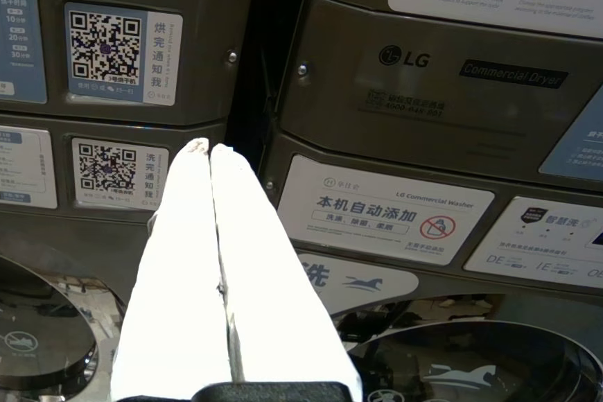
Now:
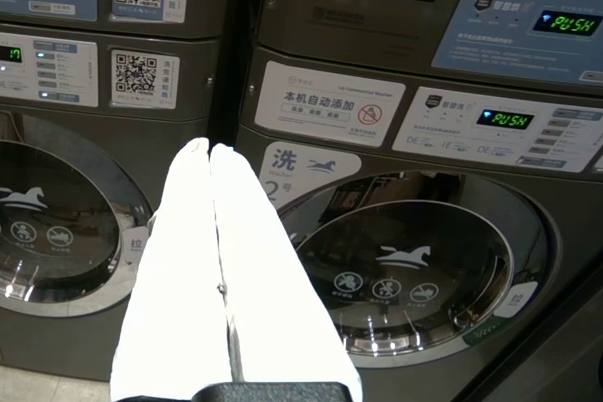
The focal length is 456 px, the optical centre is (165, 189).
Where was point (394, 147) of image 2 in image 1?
[468, 266]
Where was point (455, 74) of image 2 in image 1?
[571, 182]
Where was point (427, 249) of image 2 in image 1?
[492, 369]
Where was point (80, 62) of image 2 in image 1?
[27, 154]
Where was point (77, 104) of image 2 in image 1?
[29, 205]
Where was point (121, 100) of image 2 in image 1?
[89, 199]
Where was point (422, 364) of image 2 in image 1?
out of view
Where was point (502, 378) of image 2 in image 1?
out of view
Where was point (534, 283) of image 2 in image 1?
out of view
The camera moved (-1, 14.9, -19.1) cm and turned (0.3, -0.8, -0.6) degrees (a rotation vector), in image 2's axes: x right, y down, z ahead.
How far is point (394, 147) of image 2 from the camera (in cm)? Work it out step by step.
Same point in image 1: (468, 266)
Lens distortion: small
Without the rotation = (468, 266) rotated by (-0.3, 0.8, 0.6) degrees = (477, 272)
Disparity in y = 272 - 147 = 125 px
Pixels from centre = 272 - 189 = 83 px
Depth = (focal length · move down - pixels from centre · move ahead) / disparity = (456 · 14.9 - 83 · (-19.1)) / 125 = (6794.4 - (-1585.3)) / 125 = 8379.7 / 125 = 67.0 cm
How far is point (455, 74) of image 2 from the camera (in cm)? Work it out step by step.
Same point in image 1: (571, 182)
Lens distortion: too large to triangulate
Estimated depth ≈ 58.3 cm
